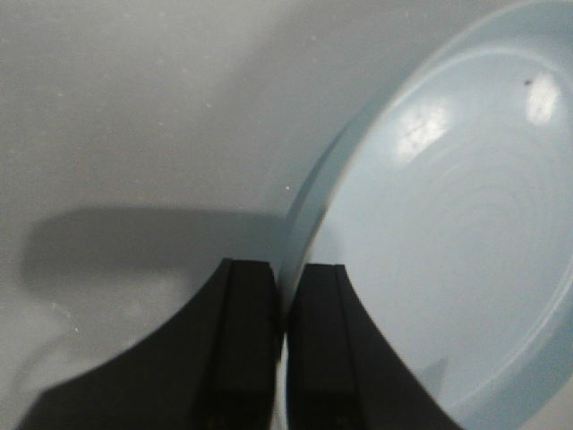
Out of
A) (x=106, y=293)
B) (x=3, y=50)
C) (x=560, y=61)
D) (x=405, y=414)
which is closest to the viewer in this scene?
(x=405, y=414)

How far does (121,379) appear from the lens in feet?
0.223

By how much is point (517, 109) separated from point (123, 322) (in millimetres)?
147

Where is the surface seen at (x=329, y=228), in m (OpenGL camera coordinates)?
(0.013, -0.011, -0.141)

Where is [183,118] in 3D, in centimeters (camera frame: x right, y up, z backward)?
(-2.7, 2.0, -11.4)

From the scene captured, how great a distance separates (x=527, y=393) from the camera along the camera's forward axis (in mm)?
199

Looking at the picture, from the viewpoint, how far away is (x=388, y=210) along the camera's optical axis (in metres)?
0.148

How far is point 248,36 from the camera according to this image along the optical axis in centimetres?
11.5

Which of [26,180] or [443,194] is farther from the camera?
[443,194]

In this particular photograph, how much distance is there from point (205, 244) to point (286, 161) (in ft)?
0.112

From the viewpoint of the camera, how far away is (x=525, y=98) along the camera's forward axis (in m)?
0.156

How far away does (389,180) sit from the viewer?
145 mm

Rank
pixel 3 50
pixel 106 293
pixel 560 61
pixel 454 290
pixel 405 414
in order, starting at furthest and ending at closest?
pixel 454 290 > pixel 560 61 > pixel 106 293 > pixel 3 50 > pixel 405 414

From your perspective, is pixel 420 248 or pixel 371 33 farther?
pixel 420 248

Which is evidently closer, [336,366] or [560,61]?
[336,366]

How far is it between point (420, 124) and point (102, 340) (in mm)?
116

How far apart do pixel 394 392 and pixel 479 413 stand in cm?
15.4

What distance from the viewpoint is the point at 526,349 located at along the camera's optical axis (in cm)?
20.3

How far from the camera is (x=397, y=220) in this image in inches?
5.95

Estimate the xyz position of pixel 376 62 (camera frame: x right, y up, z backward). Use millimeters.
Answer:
(27, 40, -134)

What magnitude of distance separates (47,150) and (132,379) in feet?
0.201

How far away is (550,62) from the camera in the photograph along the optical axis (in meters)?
0.153

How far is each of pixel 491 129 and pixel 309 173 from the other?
70mm
